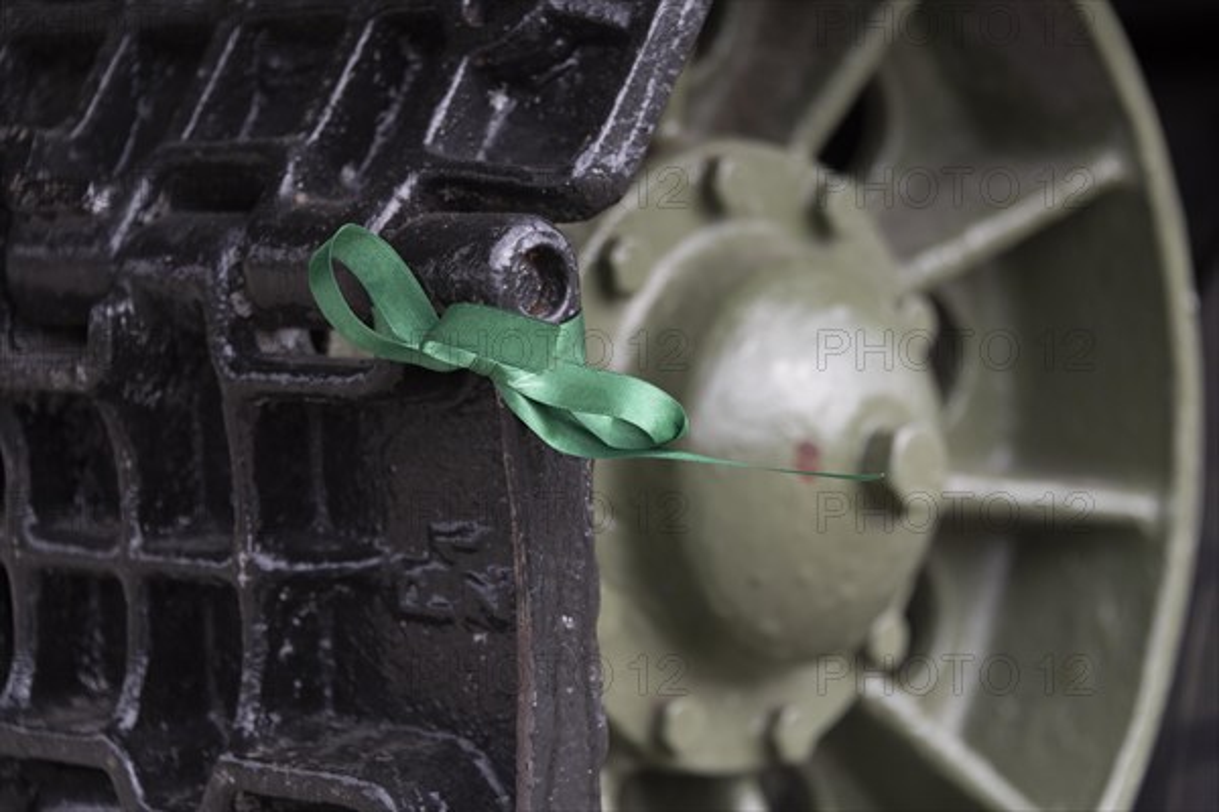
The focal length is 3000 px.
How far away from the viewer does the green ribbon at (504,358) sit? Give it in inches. ~47.8 in
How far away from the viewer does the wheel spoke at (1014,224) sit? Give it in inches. ~69.4 in
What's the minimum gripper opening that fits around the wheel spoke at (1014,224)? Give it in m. ~0.022 m
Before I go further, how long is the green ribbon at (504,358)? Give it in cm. ~24.5 cm
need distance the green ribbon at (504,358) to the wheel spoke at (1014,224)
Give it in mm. ~622 mm
